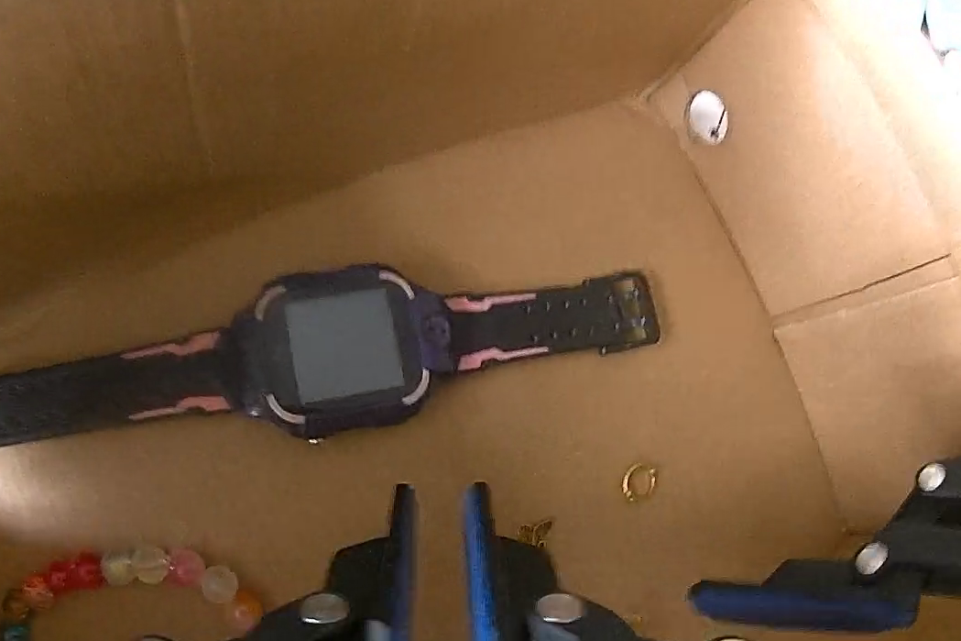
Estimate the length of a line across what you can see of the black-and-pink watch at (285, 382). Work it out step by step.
Real size ≈ 3.7 cm
Endpoints: (267, 285), (296, 435)
Apparent size = √((296 − 267)² + (435 − 285)²) = 153 px
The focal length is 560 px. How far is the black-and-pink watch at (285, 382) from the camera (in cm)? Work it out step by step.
Distance from the camera = focal length × real size / apparent size = 560 × 3.7 / 153 = 13.5 cm
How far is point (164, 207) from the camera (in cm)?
11.8
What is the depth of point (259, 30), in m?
0.079
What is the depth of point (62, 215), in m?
0.095
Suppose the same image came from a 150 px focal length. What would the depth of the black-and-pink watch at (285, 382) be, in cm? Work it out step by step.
Distance from the camera = focal length × real size / apparent size = 150 × 3.7 / 153 = 3.6 cm
